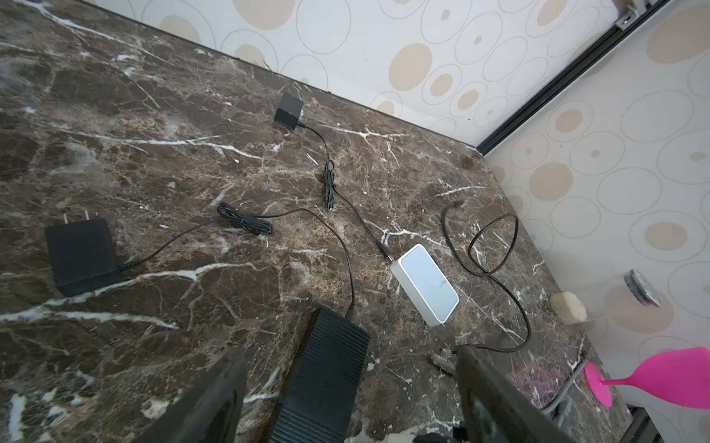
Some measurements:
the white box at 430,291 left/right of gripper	Right
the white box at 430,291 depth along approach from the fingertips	8.7in
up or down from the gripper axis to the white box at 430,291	Down
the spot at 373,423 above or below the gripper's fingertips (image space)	Below
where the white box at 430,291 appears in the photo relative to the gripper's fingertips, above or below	Above
